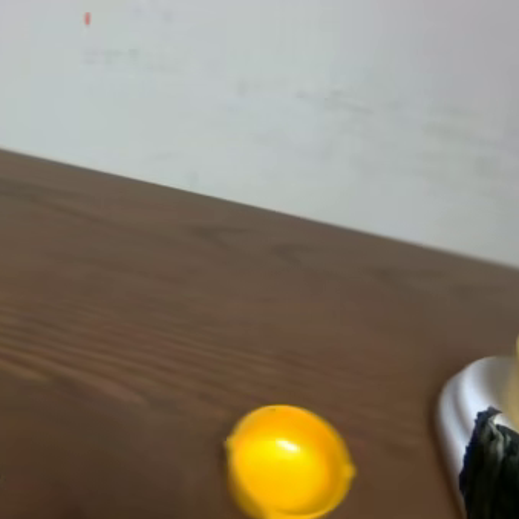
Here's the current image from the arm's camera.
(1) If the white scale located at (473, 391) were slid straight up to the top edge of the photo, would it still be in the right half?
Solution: Yes.
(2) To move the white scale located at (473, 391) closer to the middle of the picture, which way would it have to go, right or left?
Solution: Left.
